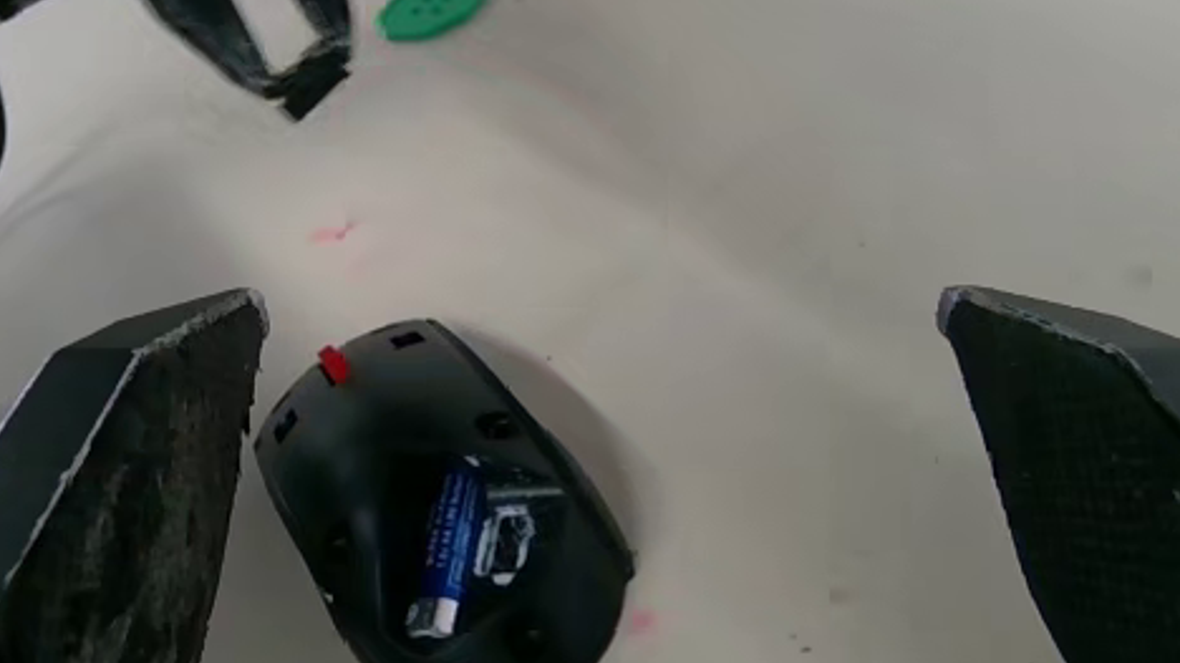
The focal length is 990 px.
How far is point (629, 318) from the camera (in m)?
0.255
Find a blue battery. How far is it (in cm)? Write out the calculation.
Position in the image: (452, 520)
Edge pixels: (428, 635), (467, 468)
Apparent size = √((467 - 428)² + (635 - 468)²) = 171 px
Actual size ≈ 3.3 cm
Depth = focal length · actual size / apparent size = 990 · 3.3 / 171 = 19.1 cm
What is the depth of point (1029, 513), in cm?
8.6
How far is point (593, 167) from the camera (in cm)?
30.3
